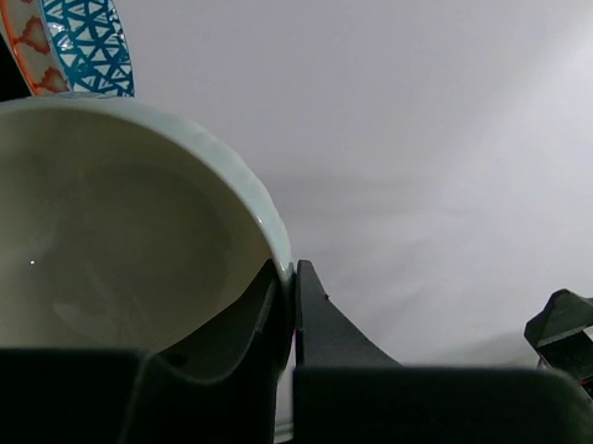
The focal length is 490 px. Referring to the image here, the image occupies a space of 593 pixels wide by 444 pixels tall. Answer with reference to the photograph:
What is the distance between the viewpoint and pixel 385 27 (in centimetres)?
55.1

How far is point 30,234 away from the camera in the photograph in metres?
0.16

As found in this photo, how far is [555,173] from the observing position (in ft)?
2.20

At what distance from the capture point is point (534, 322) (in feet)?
1.39

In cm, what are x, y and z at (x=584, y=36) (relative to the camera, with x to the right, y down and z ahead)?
(35.7, -22.9, 57.9)

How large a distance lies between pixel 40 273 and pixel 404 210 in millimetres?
561

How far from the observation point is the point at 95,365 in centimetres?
3.4

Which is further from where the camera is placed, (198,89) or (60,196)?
(198,89)

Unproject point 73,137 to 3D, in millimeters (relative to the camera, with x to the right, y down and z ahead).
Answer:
(-66, -25, 143)

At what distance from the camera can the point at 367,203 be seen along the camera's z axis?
66.2cm

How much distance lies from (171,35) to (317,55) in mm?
165

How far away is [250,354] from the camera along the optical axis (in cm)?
7.8

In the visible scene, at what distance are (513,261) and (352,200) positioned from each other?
0.29 metres

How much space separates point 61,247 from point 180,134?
0.07 m

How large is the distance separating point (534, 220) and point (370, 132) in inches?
11.66

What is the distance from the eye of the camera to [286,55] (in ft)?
1.82

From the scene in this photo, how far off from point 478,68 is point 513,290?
0.37 metres

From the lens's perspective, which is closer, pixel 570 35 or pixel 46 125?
pixel 46 125

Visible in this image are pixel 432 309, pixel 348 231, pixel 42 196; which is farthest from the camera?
pixel 432 309

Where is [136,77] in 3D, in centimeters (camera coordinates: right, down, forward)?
(-18.1, -16.4, 54.8)

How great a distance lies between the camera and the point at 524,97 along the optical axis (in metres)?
0.61

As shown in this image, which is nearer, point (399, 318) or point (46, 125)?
point (46, 125)

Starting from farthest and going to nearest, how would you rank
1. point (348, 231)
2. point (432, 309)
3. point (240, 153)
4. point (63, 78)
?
point (432, 309) → point (348, 231) → point (240, 153) → point (63, 78)
